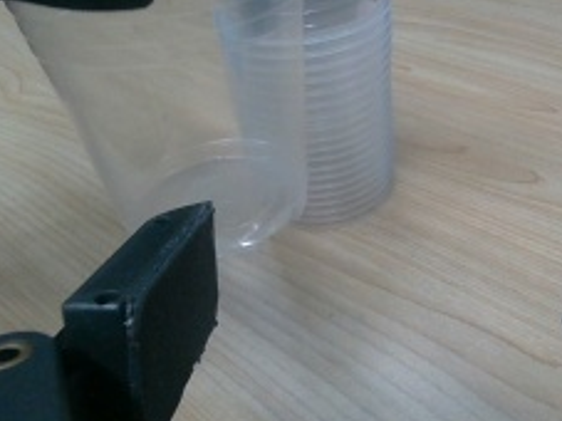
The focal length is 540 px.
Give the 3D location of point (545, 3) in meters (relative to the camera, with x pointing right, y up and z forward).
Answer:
(0.207, 0.161, 0.399)

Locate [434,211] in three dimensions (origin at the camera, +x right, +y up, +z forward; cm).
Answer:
(7.3, -0.1, 24.7)

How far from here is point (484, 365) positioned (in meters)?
0.18

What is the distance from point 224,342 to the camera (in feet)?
0.69

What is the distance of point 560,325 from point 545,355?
1.5 centimetres

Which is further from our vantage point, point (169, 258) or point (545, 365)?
point (545, 365)

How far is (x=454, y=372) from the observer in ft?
0.61

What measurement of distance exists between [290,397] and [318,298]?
0.04 m

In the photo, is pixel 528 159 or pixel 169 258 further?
pixel 528 159

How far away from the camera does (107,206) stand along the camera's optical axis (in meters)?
0.28

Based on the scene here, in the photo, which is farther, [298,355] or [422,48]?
[422,48]

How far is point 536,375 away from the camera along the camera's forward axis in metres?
0.18

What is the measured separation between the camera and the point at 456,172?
0.872ft

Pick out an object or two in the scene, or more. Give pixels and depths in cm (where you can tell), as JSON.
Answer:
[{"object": "tabletop", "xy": [461, 290], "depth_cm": 21.1}, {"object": "clear cup", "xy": [152, 92]}]

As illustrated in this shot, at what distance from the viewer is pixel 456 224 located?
23.9 cm

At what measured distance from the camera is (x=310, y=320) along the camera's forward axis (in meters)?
0.21

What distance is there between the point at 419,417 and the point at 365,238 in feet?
0.28

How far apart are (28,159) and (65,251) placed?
92mm
